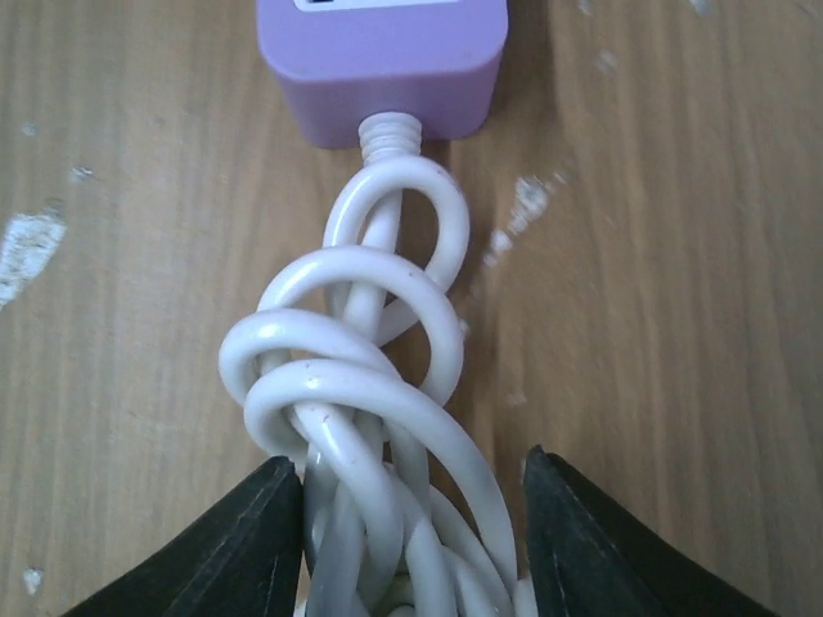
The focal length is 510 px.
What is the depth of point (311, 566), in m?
0.085
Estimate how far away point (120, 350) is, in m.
0.121
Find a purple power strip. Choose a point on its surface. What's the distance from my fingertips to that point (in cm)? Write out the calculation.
Where the fingertips would meet: at (416, 483), depth ≈ 9.6 cm
Purple power strip: at (425, 61), depth ≈ 9.5 cm
Forward = object depth - fingertip depth = 9.5 - 9.6 = -0.1 cm
Right of the fingertips ≈ 0.2 cm
Down from the fingertips ≈ -8.0 cm
Distance = √(forward² + right² + down²) = √((-0.1)² + 0.2² + (-8.0)²) = 8.0 cm
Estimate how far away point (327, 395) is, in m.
0.079
